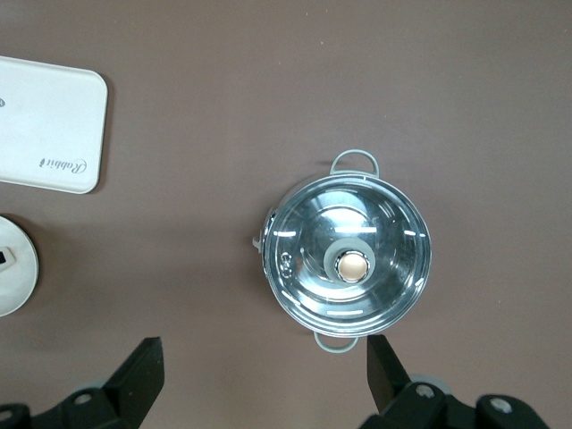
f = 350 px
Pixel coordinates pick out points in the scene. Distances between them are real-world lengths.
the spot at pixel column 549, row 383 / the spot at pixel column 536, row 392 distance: 28mm
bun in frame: no
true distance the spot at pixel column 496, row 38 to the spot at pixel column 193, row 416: 890mm
